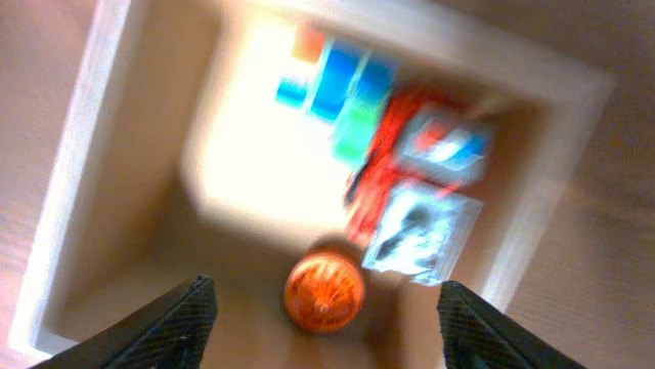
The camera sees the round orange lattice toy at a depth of 21.0 cm.
